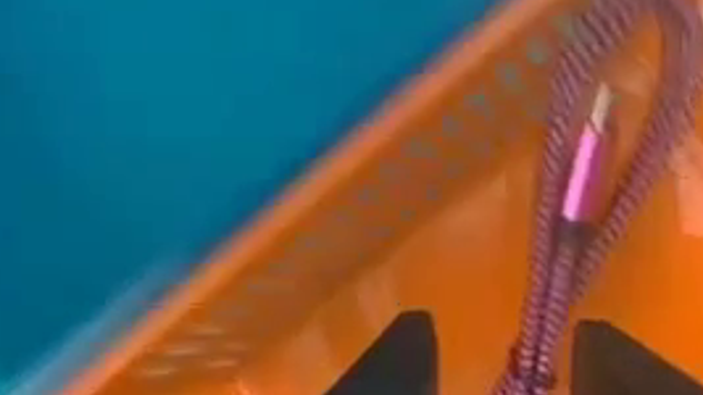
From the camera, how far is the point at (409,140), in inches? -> 5.8
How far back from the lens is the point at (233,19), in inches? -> 8.4
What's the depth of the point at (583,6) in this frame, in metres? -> 0.140
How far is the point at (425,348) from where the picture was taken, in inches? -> 3.6
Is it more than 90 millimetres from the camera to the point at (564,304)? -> yes
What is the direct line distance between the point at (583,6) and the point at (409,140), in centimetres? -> 3.7
